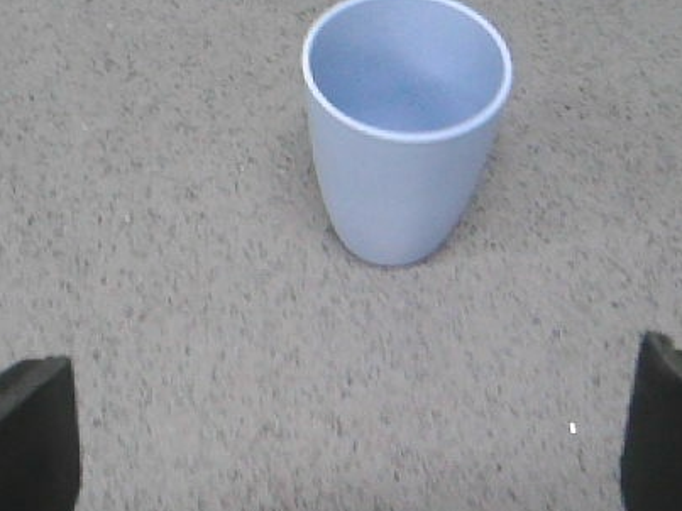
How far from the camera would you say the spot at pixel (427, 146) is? 28.7 centimeters
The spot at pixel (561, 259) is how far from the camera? 38.2 centimeters
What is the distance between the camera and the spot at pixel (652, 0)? 47.8 centimeters
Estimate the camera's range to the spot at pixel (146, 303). 36.8 centimeters
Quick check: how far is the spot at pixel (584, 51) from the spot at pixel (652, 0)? 6.3 centimeters
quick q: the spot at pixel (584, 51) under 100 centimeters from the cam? yep
